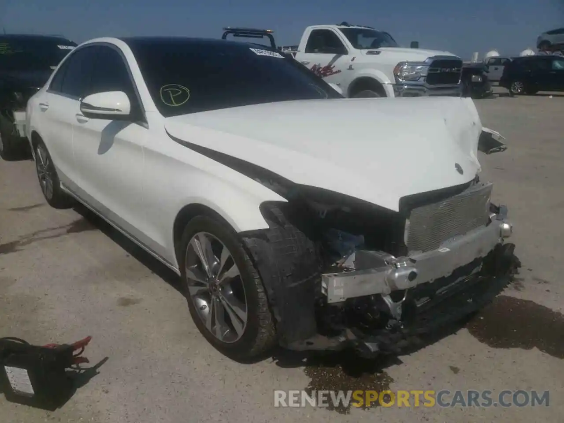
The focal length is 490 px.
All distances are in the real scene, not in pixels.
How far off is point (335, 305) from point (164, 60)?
2199mm

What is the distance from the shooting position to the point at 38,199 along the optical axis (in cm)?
578

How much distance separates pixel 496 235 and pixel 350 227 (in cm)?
95

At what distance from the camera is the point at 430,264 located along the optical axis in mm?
2373

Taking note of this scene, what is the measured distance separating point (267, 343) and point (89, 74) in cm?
293

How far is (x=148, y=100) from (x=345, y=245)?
5.31 feet

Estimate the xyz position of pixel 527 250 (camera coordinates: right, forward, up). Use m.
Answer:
(2.11, 4.24, -0.34)

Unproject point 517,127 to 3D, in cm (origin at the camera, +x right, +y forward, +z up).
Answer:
(552, 1154, 197)

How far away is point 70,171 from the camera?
4.40 meters

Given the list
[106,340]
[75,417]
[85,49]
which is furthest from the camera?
[85,49]

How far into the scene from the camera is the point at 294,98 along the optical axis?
3.71 metres

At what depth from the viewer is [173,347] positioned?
9.61 ft

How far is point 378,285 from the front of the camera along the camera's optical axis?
7.45 ft

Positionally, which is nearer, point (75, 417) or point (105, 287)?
point (75, 417)

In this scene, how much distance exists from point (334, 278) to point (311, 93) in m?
2.07

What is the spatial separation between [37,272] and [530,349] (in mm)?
3552

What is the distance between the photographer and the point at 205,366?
9.04 ft

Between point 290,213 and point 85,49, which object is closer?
point 290,213

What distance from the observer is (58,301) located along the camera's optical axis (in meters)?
3.45

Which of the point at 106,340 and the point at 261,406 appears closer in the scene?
the point at 261,406

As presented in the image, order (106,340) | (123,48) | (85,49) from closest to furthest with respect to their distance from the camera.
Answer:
(106,340), (123,48), (85,49)

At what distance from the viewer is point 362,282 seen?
225cm

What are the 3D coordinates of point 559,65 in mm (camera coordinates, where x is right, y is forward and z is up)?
(11093, 19703, 5815)
